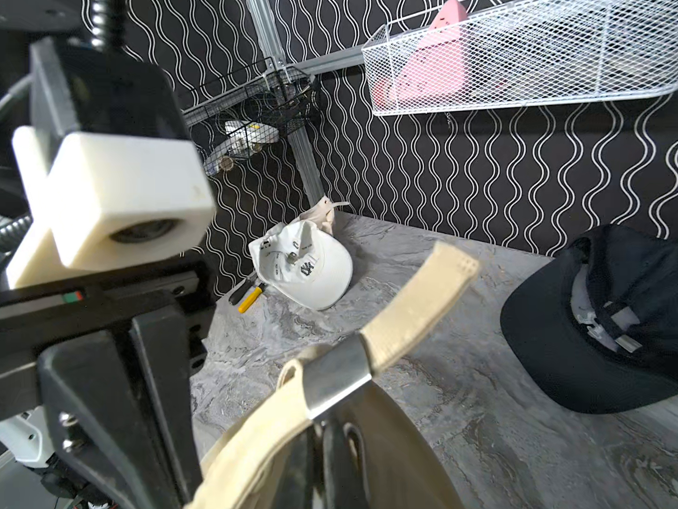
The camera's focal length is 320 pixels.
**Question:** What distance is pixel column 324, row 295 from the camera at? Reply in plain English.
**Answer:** Looks like 71.1 centimeters.

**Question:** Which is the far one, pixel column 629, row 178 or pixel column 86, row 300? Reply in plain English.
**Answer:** Pixel column 629, row 178 is further.

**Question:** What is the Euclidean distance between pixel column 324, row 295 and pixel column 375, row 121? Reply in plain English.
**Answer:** roughly 40.9 centimeters

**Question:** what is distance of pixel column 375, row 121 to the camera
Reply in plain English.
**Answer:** About 77.0 centimeters.

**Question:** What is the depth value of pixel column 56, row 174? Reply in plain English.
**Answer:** Approximately 7.2 centimeters.

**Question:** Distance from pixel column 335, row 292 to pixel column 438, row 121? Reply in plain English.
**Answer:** Approximately 40.3 centimeters.

